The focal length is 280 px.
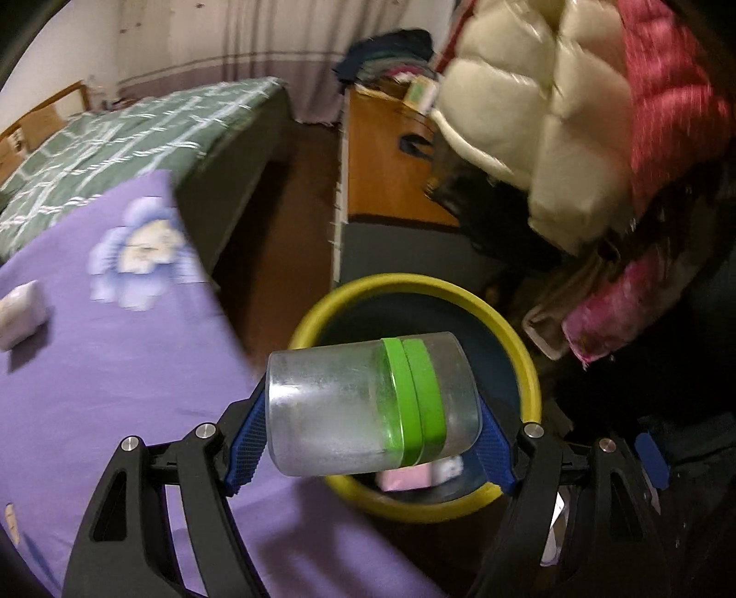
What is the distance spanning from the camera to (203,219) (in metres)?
0.768

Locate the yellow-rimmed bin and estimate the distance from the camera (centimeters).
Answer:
(529, 368), 24.9 centimeters

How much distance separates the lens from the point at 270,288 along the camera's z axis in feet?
3.921

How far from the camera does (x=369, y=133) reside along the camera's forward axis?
2.965ft

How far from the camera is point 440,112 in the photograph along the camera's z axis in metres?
0.385

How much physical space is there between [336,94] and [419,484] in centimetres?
294.1

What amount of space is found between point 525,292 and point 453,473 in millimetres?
422

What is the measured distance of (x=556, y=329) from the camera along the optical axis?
312 mm

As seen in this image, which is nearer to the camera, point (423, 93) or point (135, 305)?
point (135, 305)

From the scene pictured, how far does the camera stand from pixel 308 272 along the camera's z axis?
1288 mm

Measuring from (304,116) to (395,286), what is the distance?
110.19 inches

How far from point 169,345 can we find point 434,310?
0.262 metres

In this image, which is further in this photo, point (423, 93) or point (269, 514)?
point (423, 93)

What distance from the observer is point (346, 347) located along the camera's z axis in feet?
0.326

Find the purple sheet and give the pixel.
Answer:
(115, 368)

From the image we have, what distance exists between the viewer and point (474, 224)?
1.361ft

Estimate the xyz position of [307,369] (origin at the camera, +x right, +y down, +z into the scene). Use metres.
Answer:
(-0.019, 0.022, 0.091)

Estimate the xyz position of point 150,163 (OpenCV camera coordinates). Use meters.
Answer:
(-0.646, -0.423, 0.586)

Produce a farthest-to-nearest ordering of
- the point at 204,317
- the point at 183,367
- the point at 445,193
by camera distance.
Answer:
the point at 445,193 > the point at 204,317 > the point at 183,367

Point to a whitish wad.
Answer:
(21, 313)
